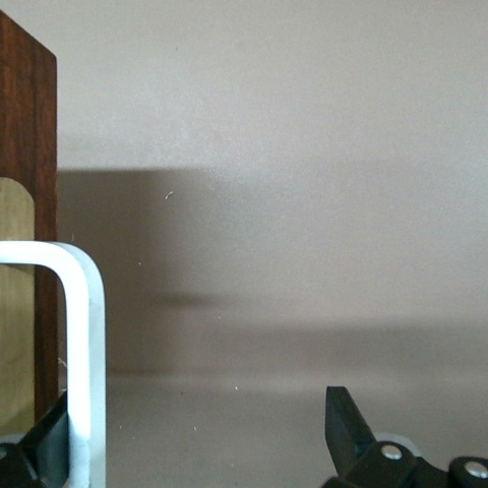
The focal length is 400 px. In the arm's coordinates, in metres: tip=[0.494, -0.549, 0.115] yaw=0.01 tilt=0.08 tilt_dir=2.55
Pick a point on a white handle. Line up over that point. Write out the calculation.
White handle: pixel (78, 273)
Going straight down, the gripper lands at: (234, 325)
Offset right in the picture: about -0.035 m
Offset up in the picture: about 0.057 m
Picture right, in the arm's axes = (cos(yaw), sin(yaw)) = (cos(0.01), sin(0.01)) = (1.000, 0.010)
Picture up, in the arm's axes = (-sin(yaw), cos(yaw)) = (-0.010, 1.000)
Move = offset right * picture right + offset up * picture up = -0.035 * (1.000, 0.010) + 0.057 * (-0.010, 1.000) = (-0.036, 0.057) m
New position = tip + move = (0.494, -0.549) + (-0.036, 0.057) = (0.458, -0.492) m
Distance to move = sqrt((-0.036)^2 + 0.057^2) = 0.067 m
Lined up already (within 0.02 m)? 0.067 >= 0.02, so no
